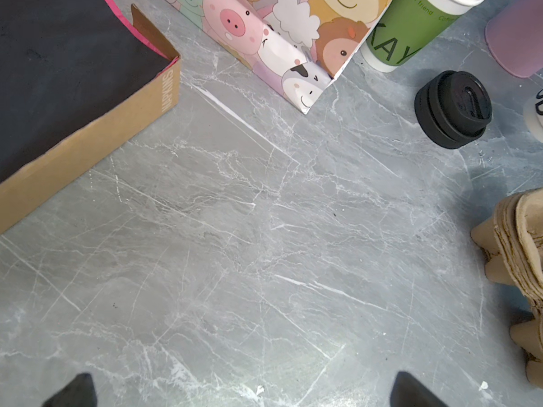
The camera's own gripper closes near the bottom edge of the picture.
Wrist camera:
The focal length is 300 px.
### The cardboard box located at (290,9) — how much sideways and how much up or down to line up? (in inches) Digits only. Positive means right and up.
1.5, 4.7

### Tell me the horizontal and vertical moves to align the end effector with the black lid located at (452,103). (in inches) Digits only. Use signs: + is right and up.
9.5, 1.6

